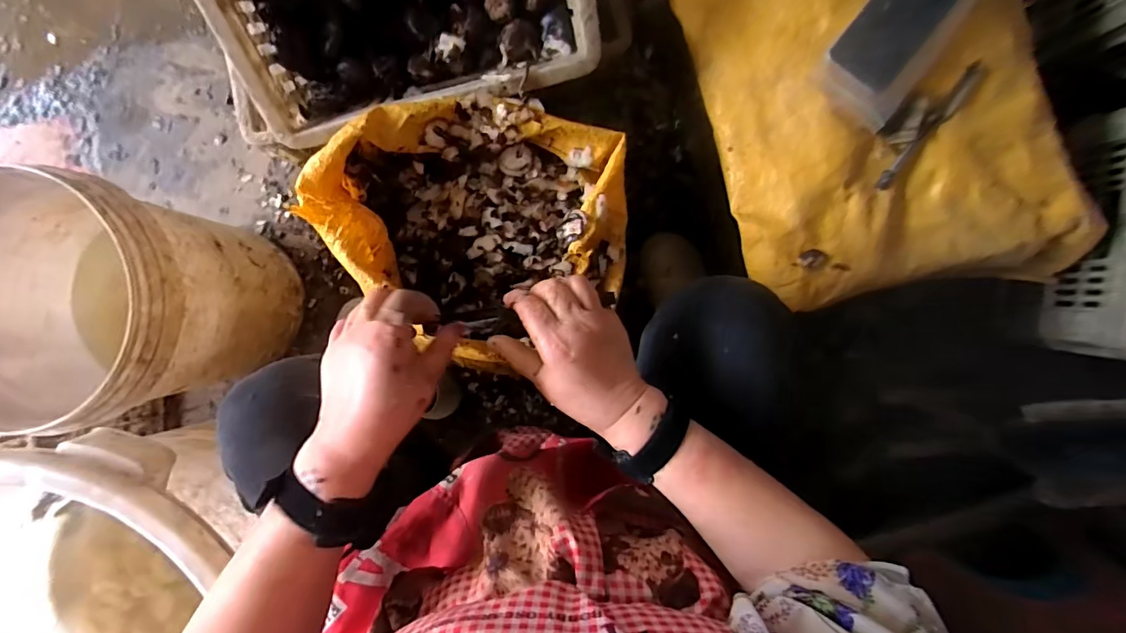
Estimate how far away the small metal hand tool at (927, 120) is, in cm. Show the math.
Edges: (982, 65), (876, 186)
Actual size across the line of sight ≈ 19.6 cm
Apparent size = √((982 - 876)² + (186 - 65)²) = 161 px
Focal length ≈ 470 px
Distance from the camera = focal length × actual size / apparent size = 470 × 19.6 / 161 = 57.2 cm
